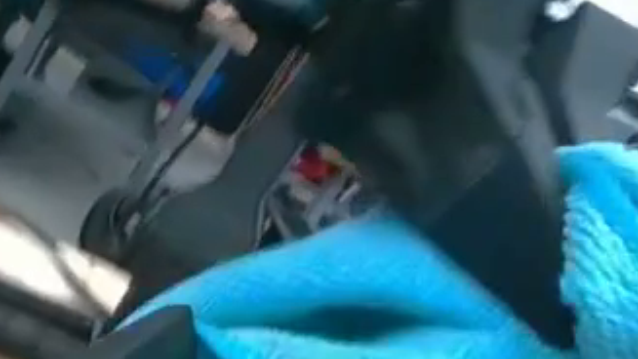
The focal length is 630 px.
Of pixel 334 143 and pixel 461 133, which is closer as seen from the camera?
pixel 461 133

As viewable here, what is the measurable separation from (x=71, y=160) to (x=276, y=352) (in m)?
2.87

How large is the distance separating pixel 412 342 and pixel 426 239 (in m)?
0.02

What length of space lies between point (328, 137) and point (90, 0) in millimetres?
61

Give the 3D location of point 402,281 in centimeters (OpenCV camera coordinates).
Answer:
(1.5, 1.8, 10.8)

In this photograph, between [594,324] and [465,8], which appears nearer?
[594,324]

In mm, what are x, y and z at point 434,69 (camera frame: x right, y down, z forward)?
(24, -22, 129)

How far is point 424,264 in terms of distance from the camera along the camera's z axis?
0.365 ft

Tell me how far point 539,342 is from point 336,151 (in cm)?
6.6

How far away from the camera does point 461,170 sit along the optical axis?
11.6 centimetres

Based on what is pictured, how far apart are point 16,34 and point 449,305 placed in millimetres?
2402

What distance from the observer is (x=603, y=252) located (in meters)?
0.10

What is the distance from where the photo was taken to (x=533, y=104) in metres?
0.12

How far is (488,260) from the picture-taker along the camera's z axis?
0.11m

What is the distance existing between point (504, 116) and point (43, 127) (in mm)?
3043

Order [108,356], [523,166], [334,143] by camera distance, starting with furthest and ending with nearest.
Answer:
[334,143]
[523,166]
[108,356]

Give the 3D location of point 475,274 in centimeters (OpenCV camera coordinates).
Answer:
(2.8, 1.7, 11.0)

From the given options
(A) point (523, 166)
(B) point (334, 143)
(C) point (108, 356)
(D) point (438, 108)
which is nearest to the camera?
(C) point (108, 356)

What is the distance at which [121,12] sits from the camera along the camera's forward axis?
14.9 cm

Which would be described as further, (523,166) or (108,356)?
(523,166)

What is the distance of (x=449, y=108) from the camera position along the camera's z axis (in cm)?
12.4

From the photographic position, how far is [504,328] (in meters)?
0.10

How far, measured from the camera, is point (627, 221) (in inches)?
3.81
